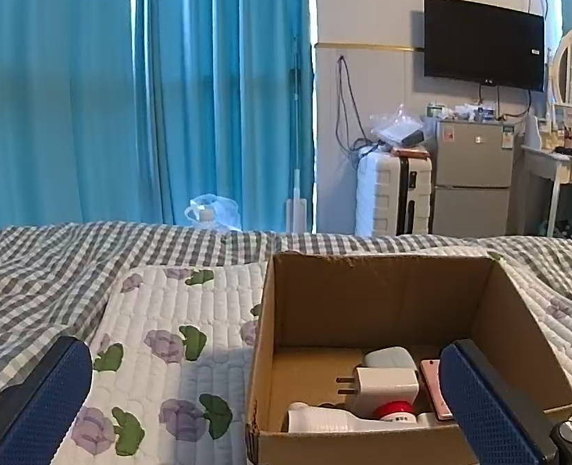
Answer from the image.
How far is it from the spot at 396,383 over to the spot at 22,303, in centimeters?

37.9 cm.

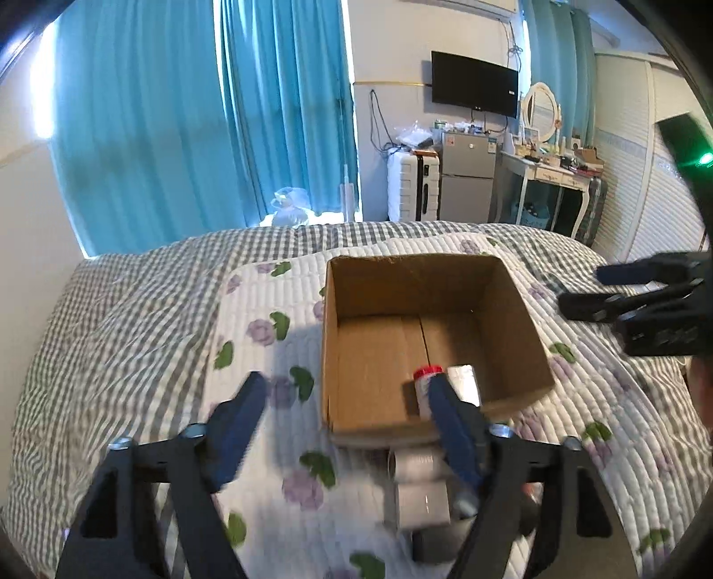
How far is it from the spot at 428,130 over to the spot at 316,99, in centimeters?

84.2 cm.

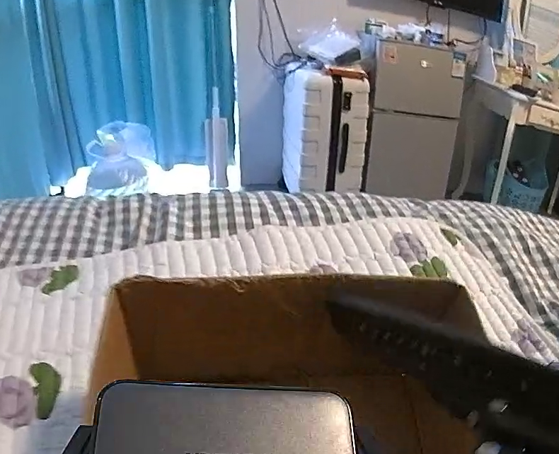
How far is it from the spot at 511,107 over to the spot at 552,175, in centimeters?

76.1 cm.

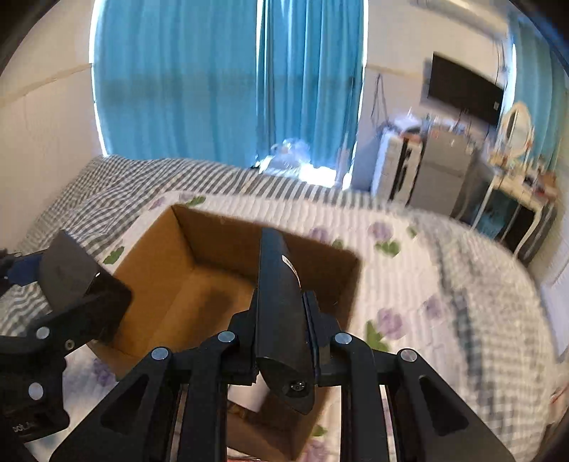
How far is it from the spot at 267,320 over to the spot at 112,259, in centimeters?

34.1 cm.

